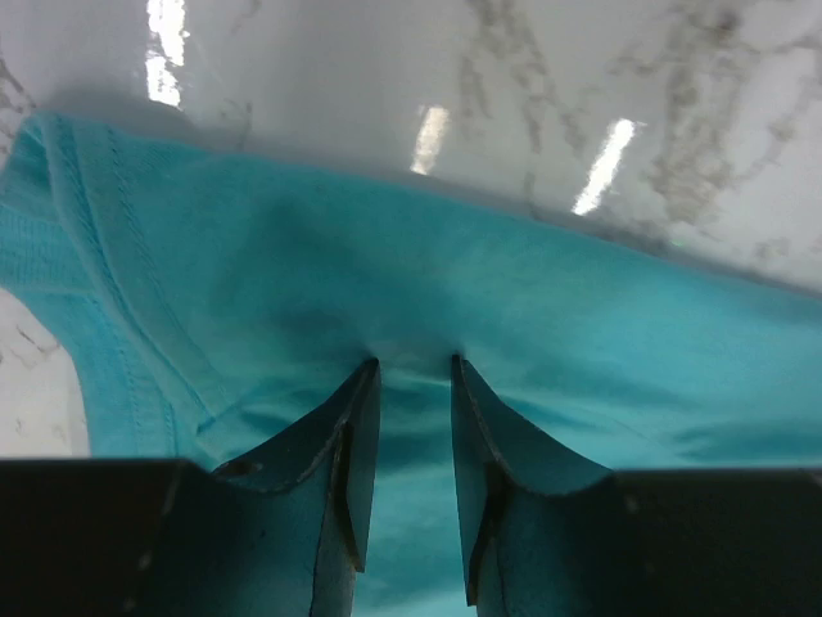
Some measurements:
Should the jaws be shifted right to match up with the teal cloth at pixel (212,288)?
no

